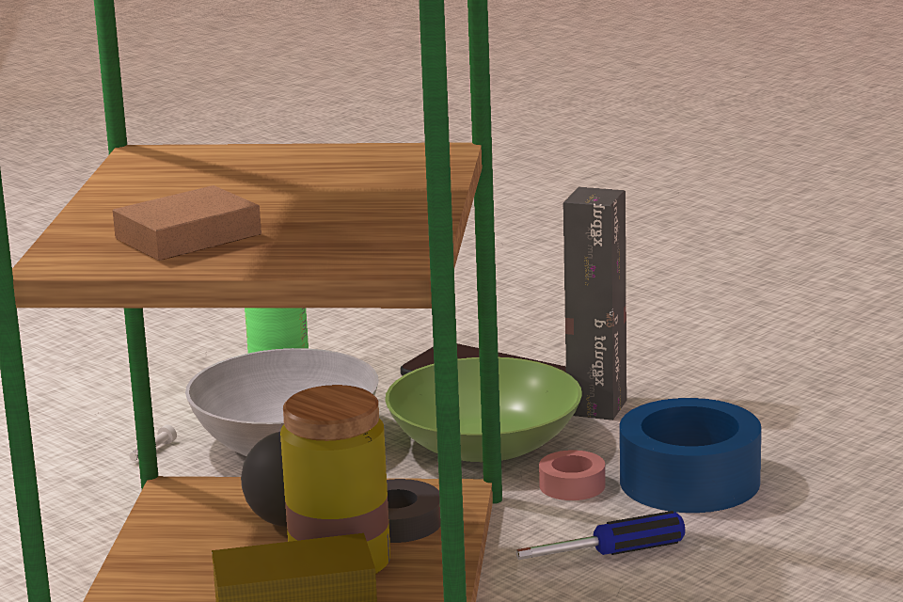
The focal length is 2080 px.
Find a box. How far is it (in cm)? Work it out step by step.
Pixel: (186, 222)
Opposite edges: (117, 239), (258, 205)
Apparent span = sqrt((258 - 117)^2 + (239 - 205)^2) = 145 px
Real span: about 9.3 cm
Depth = focal length * real span / apparent span = 2080 * 9.3 / 145 = 133.4 cm
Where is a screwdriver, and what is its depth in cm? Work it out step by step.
Pixel: (620, 536)
Opposite edges: (517, 554), (684, 525)
Apparent span = sqrt((684 - 517)^2 + (554 - 525)^2) = 169 px
Real span: about 12.7 cm
Depth = focal length * real span / apparent span = 2080 * 12.7 / 169 = 156.3 cm
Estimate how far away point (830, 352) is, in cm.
187.7
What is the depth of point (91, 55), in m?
3.029
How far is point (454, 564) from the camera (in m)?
1.307
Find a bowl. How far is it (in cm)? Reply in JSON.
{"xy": [266, 389], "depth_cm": 178.0}
